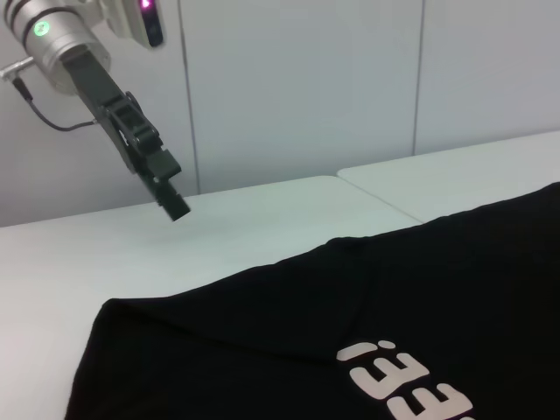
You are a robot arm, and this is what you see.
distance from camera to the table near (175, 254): 0.615 m
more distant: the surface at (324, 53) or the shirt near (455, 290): the surface at (324, 53)
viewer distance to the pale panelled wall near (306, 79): 0.853 m
